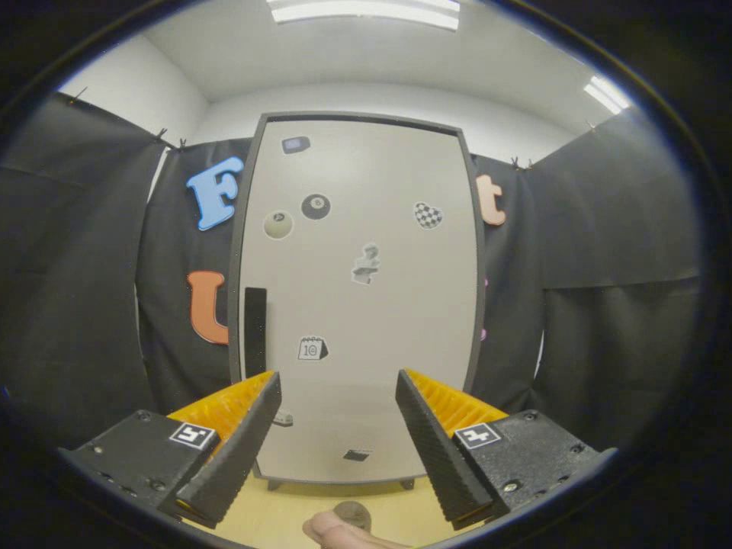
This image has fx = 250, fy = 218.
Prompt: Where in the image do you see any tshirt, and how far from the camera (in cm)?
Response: Tshirt not found

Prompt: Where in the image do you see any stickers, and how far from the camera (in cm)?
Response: (364, 264), 36.0 centimeters

